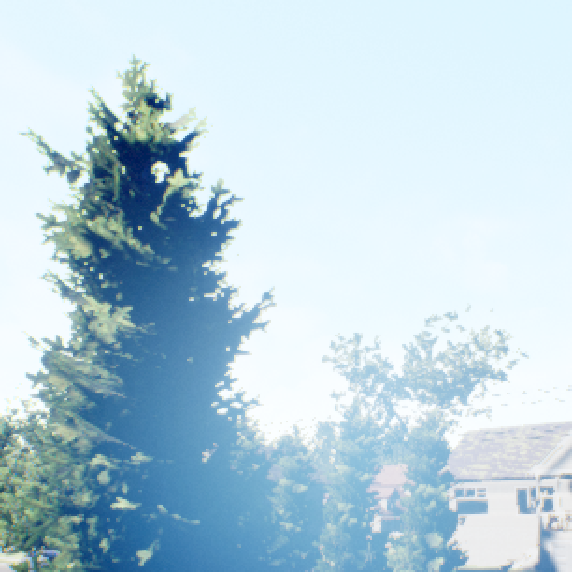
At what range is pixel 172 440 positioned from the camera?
1348 centimetres

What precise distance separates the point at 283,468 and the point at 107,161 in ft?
98.9

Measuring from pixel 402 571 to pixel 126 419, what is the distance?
74.2 feet

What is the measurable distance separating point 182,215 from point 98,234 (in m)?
1.90

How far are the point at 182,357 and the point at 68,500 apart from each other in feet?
12.8

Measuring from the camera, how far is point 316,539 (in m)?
38.5

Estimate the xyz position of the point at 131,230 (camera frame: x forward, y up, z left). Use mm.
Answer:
(13207, 970, 2984)

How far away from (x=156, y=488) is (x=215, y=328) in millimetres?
4072

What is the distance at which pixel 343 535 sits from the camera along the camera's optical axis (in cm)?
3473

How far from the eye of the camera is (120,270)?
1430 centimetres

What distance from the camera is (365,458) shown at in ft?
117

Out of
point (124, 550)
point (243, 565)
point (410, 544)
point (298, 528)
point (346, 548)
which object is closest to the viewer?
point (124, 550)

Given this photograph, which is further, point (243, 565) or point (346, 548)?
point (346, 548)

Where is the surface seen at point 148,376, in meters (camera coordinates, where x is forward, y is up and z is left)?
(13.21, -2.03, 2.81)

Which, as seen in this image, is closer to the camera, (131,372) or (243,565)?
(131,372)

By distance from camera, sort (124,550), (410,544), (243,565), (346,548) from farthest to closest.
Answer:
(346,548) → (410,544) → (243,565) → (124,550)

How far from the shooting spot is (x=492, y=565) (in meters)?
37.3

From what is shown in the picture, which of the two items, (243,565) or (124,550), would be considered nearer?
(124,550)

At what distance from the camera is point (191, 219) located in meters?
15.0

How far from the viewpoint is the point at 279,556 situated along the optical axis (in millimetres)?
14704

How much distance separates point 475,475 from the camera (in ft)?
132

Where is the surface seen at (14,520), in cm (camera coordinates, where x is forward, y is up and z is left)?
(6994, -2680, 2984)

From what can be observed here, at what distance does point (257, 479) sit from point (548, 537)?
2422 cm
